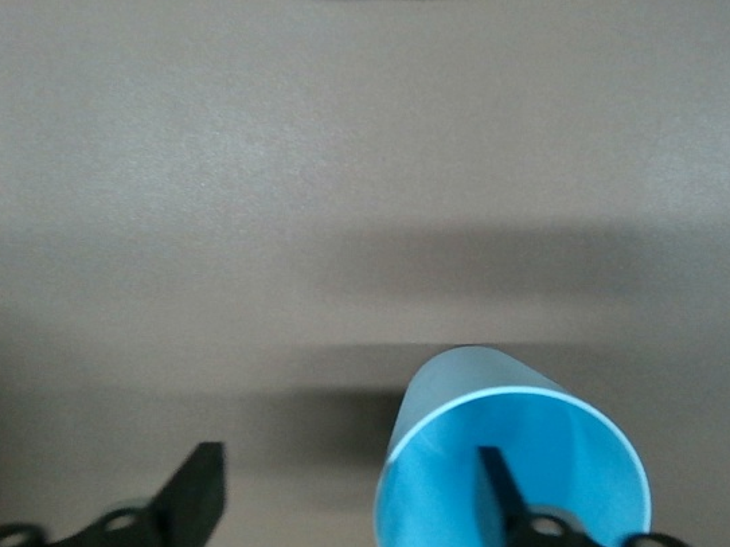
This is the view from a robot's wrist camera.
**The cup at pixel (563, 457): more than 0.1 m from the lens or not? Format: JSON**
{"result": true}

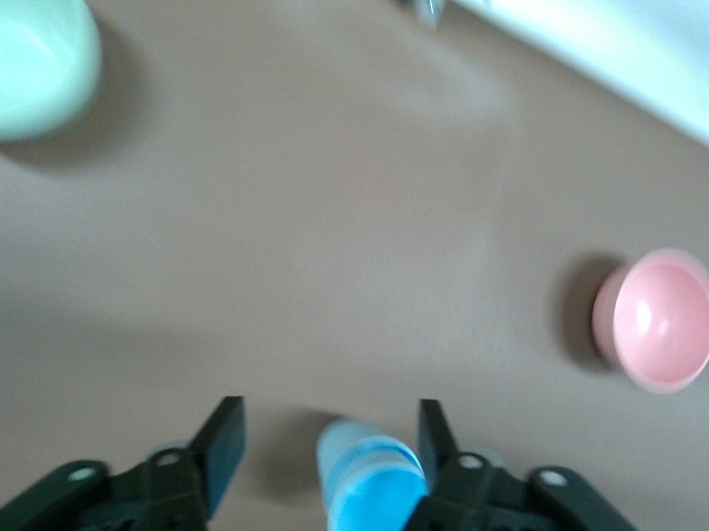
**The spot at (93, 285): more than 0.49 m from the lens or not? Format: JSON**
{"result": false}

